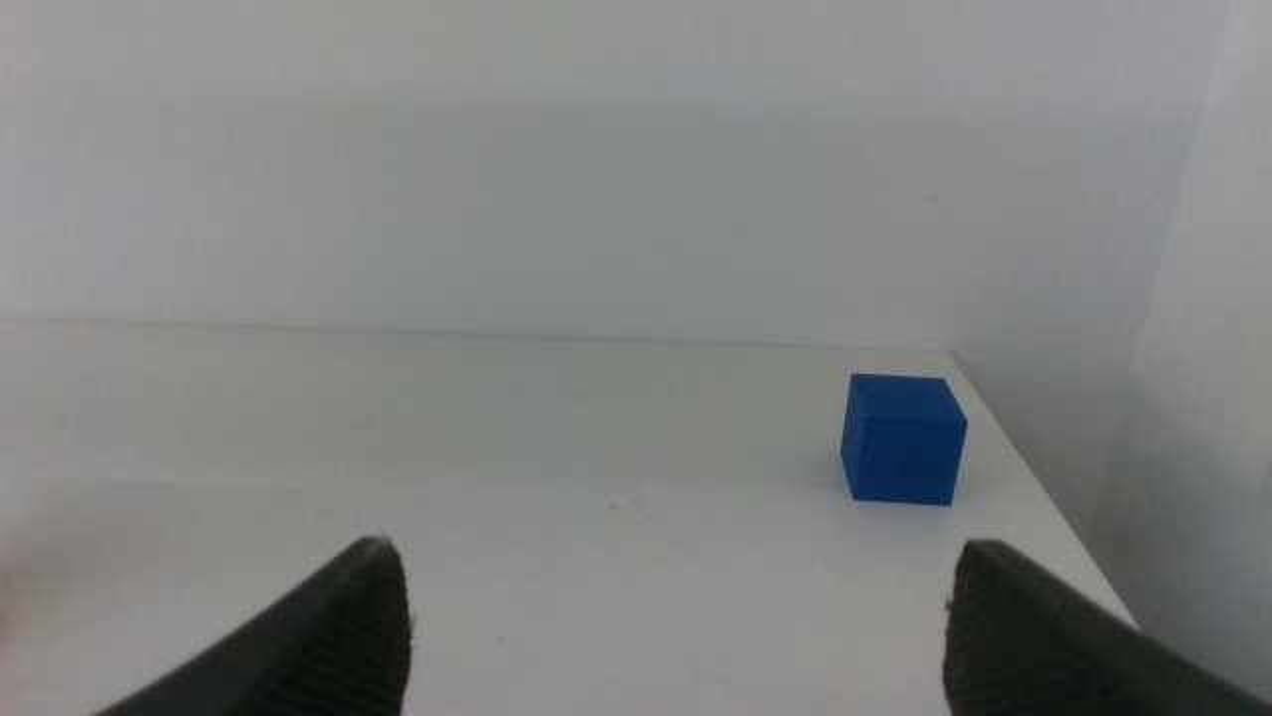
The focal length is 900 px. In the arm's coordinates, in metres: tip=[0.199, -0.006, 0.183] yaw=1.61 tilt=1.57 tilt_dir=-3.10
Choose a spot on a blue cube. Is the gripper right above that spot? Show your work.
Blue cube: pixel (905, 438)
Where the gripper would land: below the image
Error right in the image ≈ 0.133 m
Error up in the image ≈ 0.328 m
Image right, in the arm's axes = (cos(yaw), sin(yaw)) = (cos(1.61), sin(1.61)) = (-0.039, 0.999)
Image up, in the arm's axes = (-sin(yaw), cos(yaw)) = (-0.999, -0.039)
Move = error right × image right + error up × image up = 0.133 × (-0.039, 0.999) + 0.328 × (-0.999, -0.039) = (-0.333, 0.120) m
Goal = tip + move = (0.199, -0.006) + (-0.333, 0.120) = (-0.134, 0.114) m
Distance to move = √((-0.333)² + 0.120²) = 0.354 m
Lined up (within 0.02 m)? 0.354 ≥ 0.02, so no
